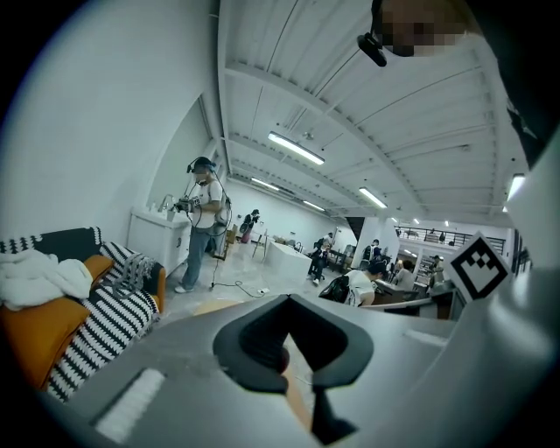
<question>How far is the surface at [276, 218] from where the picture was taken?</question>
<answer>Roughly 4.44m.</answer>
<question>Estimate the camera's range to the surface at [295, 141].</question>
<answer>Close to 2.43m.</answer>
<question>How much distance lies between the surface at [183, 295] and the surface at [276, 218], point to point?</question>
<answer>Just about 3.54m.</answer>
<question>Let me check the distance from the surface at [357, 234] to the surface at [284, 148].</question>
<answer>The distance is about 3.75m.</answer>
<question>Q: distance between the surface at [368, 133] and the surface at [341, 262]?</question>
<answer>My estimate is 3.92m.</answer>
<question>If you measured from the camera, how much farther would the surface at [368, 133] be than the surface at [183, 295]?</question>
<answer>Roughly 0.46m farther from the camera.</answer>
<question>Tell me how far into the scene the surface at [357, 234] sits, measured from the camera.</question>
<answer>Depth: 4.54m.</answer>
